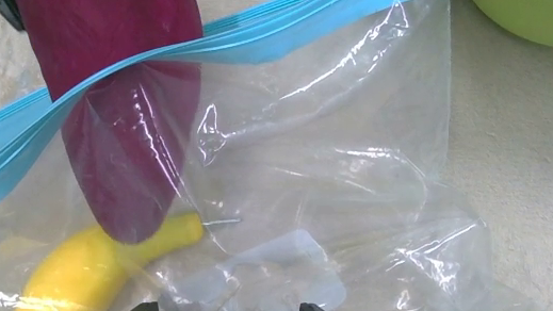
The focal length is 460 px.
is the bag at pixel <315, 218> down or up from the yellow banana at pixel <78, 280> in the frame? up
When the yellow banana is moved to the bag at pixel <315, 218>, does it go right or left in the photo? right
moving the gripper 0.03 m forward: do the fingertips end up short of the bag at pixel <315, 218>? yes
